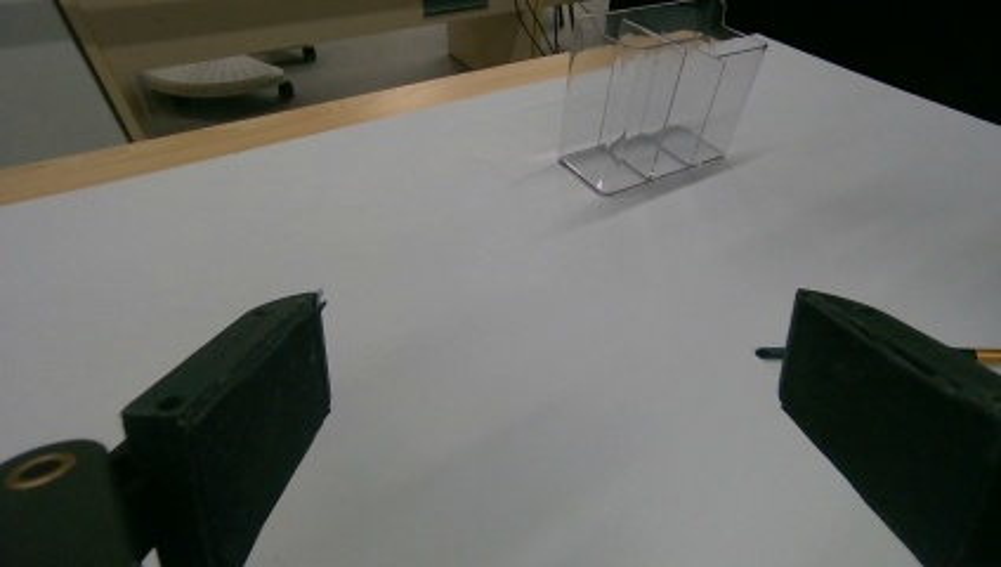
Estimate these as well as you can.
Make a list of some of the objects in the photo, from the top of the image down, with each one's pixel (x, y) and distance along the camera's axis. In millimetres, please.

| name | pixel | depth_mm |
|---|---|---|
| clear plastic organizer | [652, 93] | 309 |
| paintbrush | [990, 357] | 258 |

